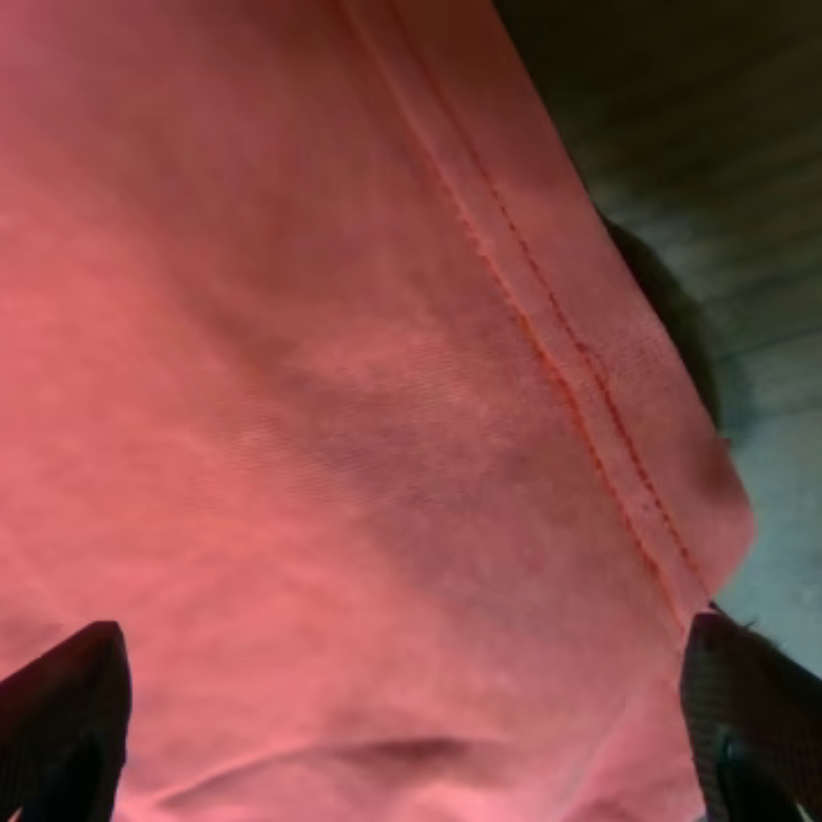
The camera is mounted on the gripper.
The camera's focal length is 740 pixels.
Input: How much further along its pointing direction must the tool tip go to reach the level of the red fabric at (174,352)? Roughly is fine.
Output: 2 inches along the approach axis.
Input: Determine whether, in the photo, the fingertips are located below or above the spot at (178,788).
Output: In the photo, the fingertips are above the spot at (178,788).
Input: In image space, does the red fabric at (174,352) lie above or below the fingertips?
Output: The red fabric at (174,352) appears above the fingertips in the 2D image.
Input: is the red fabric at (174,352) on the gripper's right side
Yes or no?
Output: No
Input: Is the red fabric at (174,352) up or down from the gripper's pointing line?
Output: You'd move up.
